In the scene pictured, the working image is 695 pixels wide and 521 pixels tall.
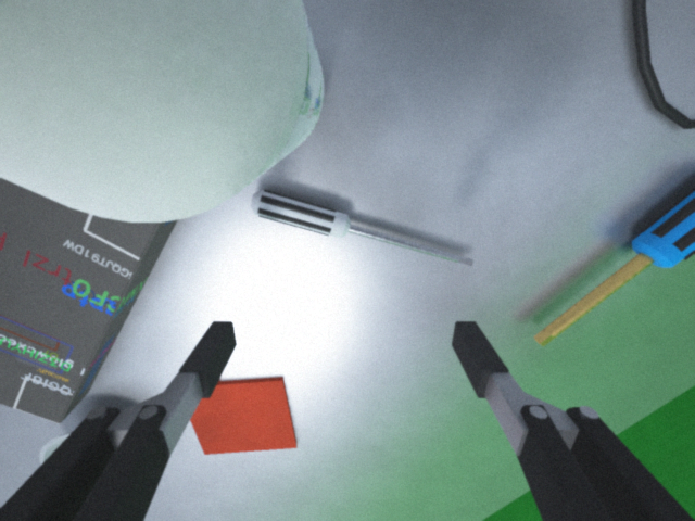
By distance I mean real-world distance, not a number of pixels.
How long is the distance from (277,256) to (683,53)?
242 mm

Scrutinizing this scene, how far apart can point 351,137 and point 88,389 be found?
10.50 inches

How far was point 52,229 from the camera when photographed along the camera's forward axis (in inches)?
6.07

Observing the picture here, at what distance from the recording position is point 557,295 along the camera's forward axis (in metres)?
0.21

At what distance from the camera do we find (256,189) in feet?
0.58

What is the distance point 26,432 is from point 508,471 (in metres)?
0.44

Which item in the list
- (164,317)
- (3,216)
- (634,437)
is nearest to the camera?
(3,216)

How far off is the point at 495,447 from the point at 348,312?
0.21 meters

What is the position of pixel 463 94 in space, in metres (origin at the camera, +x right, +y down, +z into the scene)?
(0.060, -0.086, 0.159)

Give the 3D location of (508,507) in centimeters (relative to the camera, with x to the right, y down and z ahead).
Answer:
(26.6, 40.7, 50.1)

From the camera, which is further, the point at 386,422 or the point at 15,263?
the point at 386,422

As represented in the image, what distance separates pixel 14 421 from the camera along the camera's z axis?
0.25 m

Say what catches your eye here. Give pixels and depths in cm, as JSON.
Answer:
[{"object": "tile", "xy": [245, 417], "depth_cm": 25.1}, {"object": "bottle", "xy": [152, 100], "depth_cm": 3.8}, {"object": "screwdriver", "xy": [330, 223], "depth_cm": 17.1}]

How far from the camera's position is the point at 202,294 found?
8.06 inches

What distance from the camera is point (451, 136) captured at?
0.17 meters

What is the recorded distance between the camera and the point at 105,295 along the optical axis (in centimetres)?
17.1

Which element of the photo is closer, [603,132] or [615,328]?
[603,132]

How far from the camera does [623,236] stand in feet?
0.65
